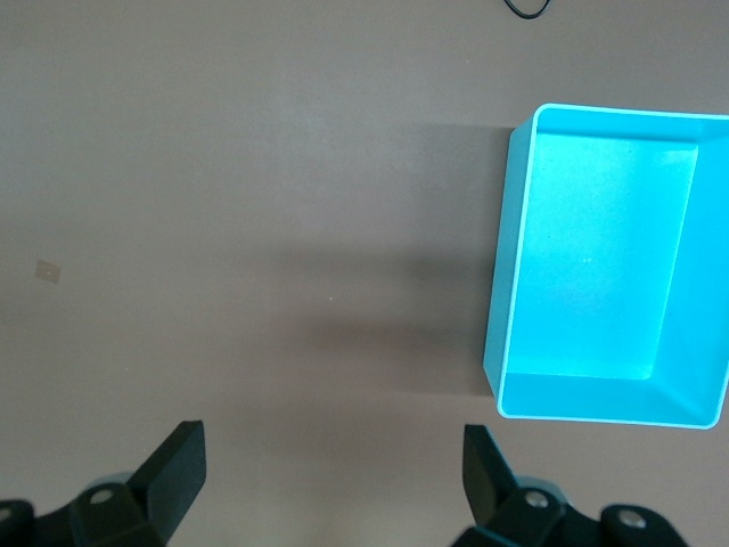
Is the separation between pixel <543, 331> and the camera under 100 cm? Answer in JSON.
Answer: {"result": true}
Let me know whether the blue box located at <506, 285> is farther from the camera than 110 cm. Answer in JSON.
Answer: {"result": false}
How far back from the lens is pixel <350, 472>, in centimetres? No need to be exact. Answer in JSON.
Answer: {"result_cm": 59}
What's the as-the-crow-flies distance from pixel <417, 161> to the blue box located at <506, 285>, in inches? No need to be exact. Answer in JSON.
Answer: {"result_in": 7}
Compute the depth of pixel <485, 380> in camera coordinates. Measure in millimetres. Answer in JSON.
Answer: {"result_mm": 570}
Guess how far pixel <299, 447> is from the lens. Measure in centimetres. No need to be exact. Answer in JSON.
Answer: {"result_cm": 59}
